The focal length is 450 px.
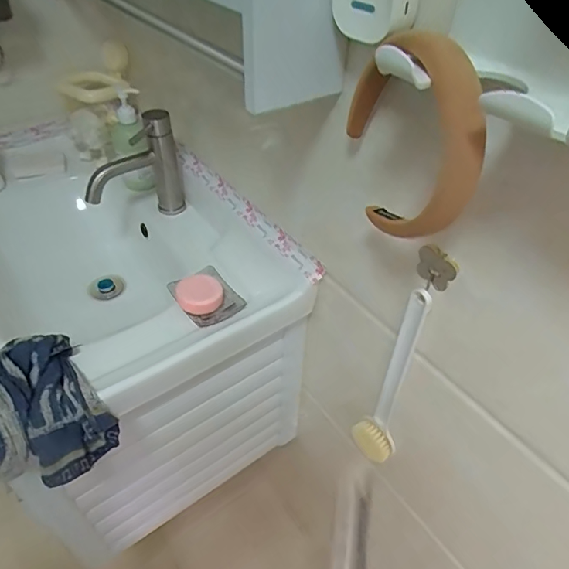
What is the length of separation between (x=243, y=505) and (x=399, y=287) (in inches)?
35.32

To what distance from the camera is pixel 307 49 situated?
0.436 meters

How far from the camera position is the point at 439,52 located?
0.990 feet

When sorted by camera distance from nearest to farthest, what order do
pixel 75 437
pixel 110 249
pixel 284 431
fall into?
pixel 75 437 → pixel 284 431 → pixel 110 249

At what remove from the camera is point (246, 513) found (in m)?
1.170

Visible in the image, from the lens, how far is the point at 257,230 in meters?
0.724

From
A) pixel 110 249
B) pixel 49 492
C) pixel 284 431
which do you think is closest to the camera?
pixel 49 492

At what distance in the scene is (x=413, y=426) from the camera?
61.8 centimetres

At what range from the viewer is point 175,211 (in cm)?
87.4

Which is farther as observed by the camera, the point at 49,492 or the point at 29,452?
the point at 49,492

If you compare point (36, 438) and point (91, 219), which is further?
point (91, 219)

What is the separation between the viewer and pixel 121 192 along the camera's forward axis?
2.840ft

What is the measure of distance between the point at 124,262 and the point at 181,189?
1.052 feet

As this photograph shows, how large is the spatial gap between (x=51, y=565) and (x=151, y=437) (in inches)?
29.73

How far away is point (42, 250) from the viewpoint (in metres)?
1.044

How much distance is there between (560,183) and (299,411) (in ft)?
2.199

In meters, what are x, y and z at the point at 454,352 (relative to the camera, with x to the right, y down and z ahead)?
(0.183, 0.073, 0.488)

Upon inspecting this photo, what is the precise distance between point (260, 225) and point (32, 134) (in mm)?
611

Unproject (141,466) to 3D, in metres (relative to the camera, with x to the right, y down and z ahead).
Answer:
(-0.219, 0.278, 0.689)

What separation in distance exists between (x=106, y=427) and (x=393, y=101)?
0.463 metres

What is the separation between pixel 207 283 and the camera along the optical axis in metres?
0.669

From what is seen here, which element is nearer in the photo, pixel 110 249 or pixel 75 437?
pixel 75 437

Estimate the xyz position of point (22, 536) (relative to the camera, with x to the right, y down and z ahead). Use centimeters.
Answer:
(-65.5, 63.2, 113.1)
